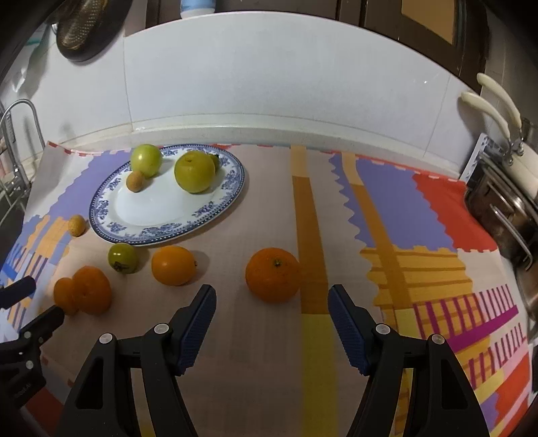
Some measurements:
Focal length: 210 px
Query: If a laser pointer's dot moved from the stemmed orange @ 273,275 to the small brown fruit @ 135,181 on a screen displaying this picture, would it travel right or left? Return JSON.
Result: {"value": "left"}
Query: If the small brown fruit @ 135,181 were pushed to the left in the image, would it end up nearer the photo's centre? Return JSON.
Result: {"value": "no"}
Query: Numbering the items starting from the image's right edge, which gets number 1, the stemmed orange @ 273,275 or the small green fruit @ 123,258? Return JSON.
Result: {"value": "the stemmed orange"}
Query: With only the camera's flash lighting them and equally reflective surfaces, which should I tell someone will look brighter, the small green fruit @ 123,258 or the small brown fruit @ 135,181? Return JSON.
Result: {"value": "the small green fruit"}
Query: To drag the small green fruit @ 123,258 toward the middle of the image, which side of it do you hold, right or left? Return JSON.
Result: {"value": "right"}
